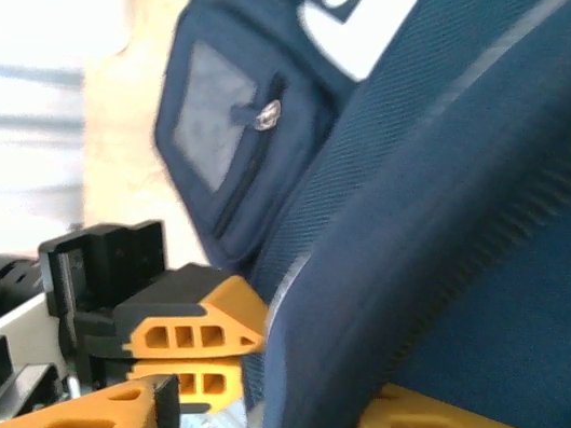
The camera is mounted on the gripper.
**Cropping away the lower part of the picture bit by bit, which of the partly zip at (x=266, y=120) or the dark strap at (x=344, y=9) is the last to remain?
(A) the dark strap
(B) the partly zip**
A

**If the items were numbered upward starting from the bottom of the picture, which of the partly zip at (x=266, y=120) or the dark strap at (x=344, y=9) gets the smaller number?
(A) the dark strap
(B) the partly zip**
B

